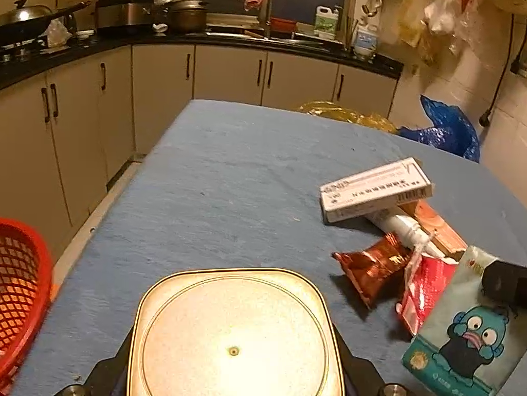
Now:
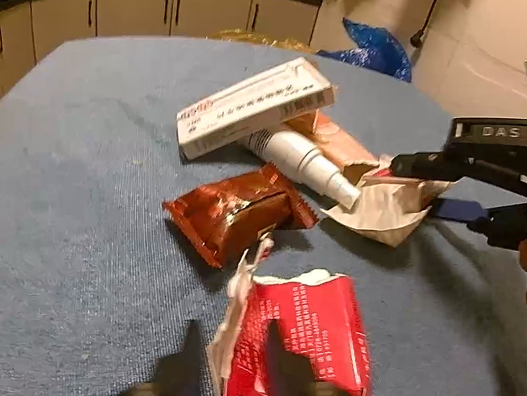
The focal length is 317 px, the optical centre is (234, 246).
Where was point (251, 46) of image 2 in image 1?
[351, 126]
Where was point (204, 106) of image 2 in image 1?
[342, 185]
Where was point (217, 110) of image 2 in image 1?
[352, 190]
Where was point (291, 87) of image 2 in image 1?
[403, 181]
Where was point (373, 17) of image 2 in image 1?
[446, 95]
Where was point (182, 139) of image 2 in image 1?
[326, 207]
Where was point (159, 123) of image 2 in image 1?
[301, 190]
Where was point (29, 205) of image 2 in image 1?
[219, 235]
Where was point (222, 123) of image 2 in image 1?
[356, 201]
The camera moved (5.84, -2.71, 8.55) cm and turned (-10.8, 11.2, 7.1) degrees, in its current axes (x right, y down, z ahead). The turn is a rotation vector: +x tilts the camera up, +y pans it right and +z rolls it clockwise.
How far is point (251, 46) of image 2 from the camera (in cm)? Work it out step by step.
Same point in image 1: (351, 126)
Lens distortion: too large to triangulate
Estimated depth ≈ 44.4 cm
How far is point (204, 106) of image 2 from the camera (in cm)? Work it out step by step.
Same point in image 1: (342, 185)
Lens distortion: too large to triangulate
Estimated depth ≈ 21.9 cm
